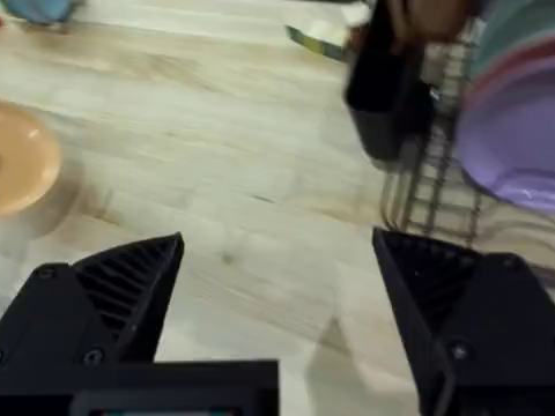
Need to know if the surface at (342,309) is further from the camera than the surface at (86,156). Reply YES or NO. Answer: NO.
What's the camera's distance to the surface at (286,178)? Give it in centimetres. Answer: 52.7
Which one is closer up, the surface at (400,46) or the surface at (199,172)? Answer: surface at (400,46)
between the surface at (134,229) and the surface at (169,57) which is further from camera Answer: surface at (169,57)
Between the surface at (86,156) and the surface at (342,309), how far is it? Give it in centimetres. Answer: 43.0
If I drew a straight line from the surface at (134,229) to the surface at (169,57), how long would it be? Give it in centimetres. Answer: 28.5
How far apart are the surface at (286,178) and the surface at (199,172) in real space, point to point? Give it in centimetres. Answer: 12.0
